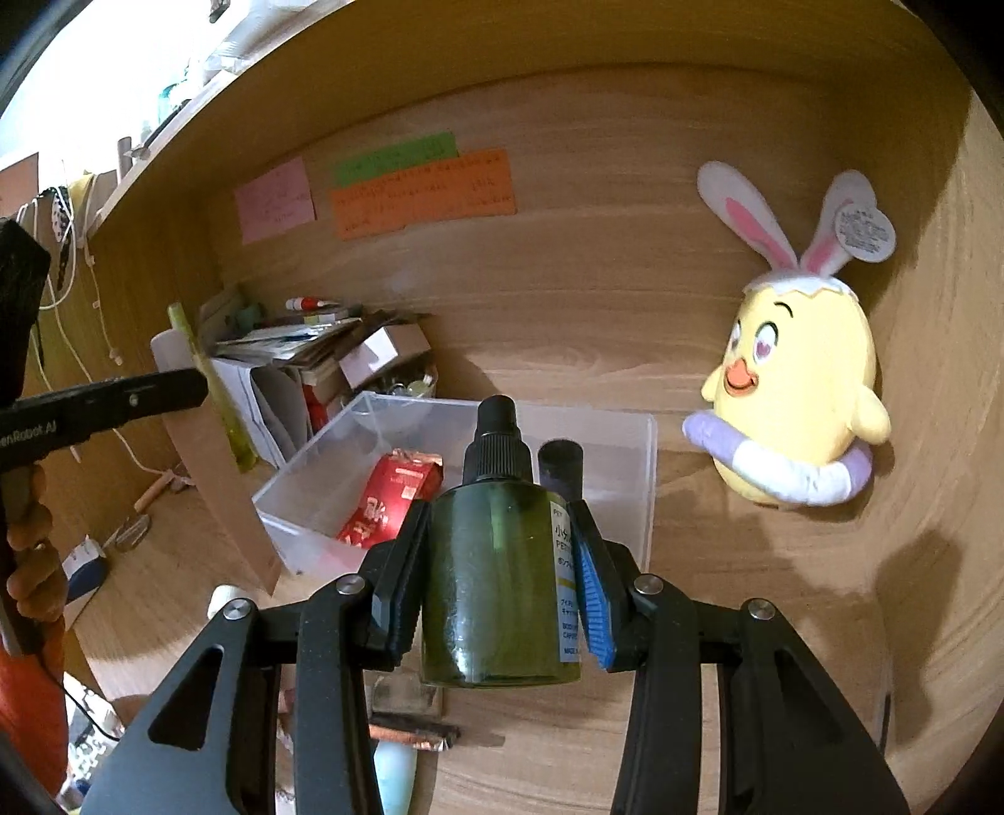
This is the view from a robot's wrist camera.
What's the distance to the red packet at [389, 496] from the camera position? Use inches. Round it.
12

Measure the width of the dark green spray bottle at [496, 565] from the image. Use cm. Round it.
4

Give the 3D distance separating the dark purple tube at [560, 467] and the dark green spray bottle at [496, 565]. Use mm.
131

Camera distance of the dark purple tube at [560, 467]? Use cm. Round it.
21

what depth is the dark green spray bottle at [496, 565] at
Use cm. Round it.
8

